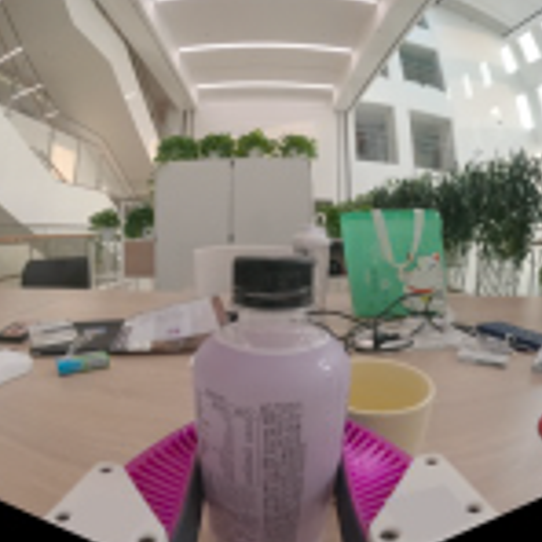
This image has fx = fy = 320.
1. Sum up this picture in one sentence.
A gripper with magenta ribbed fingers is at a bottle of pale purple liquid with a black cap, on a wooden table with other items scattered around.
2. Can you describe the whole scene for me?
A bottle with a black cap stands close to the camera on a light wooden table, with a pale yellow cup, a green bag, cables and other small items around it. Behind the table are pale cabinets topped with plants, and more greenery stands to the right. The space is a bright, tall indoor area with white walls and lit ceiling panels.
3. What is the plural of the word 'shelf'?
The plural of 'shelf' is 'shelves'.
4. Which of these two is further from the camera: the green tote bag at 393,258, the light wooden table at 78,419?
Looks like the green tote bag.
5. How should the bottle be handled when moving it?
Hold it firmly around the body and keep it upright.
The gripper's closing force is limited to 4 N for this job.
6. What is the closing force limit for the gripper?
The closing force limit is 4 N.
